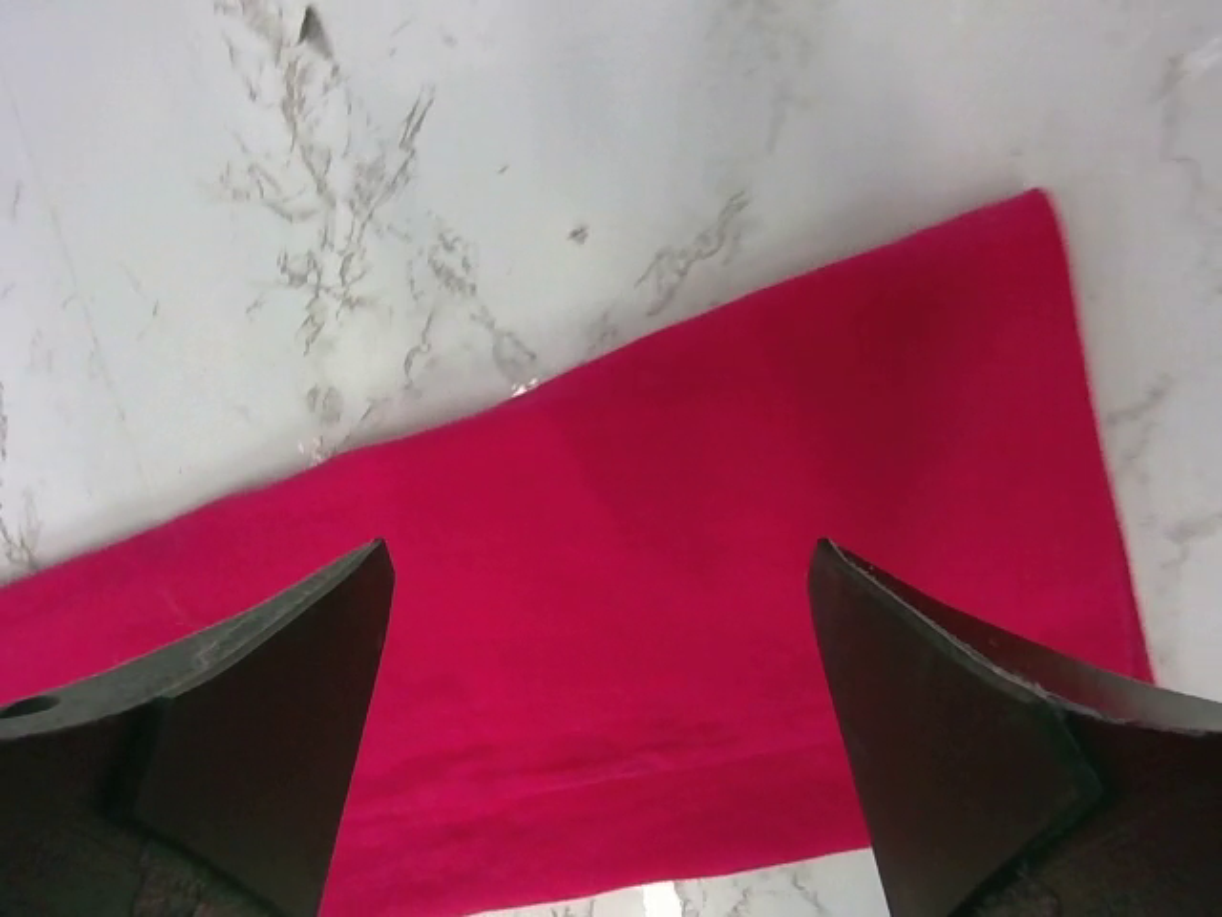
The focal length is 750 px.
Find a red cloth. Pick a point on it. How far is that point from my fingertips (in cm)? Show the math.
Where the fingertips would meet: pixel (597, 564), depth: about 14.9 cm
Red cloth: pixel (600, 715), depth: about 22.8 cm
Ahead = object depth - fingertip depth = 22.8 - 14.9 = 7.9 cm
Right of the fingertips: about 0.0 cm
Down from the fingertips: about 5.7 cm
Total distance = sqrt(ahead^2 + right^2 + down^2) = sqrt(7.9^2 + 0.0^2 + 5.7^2) = 9.7 cm
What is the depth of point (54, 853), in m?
0.06
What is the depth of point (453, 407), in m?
0.22
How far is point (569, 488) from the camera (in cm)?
21.4
